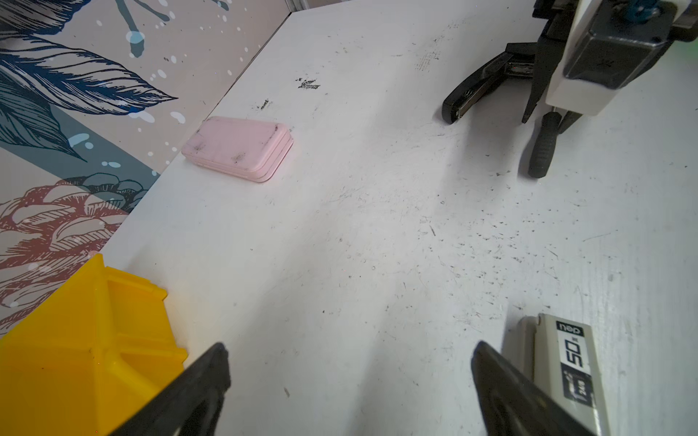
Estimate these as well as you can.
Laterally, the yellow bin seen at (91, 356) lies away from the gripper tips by 30.7 cm left.
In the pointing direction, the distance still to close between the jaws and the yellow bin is 13.3 cm.
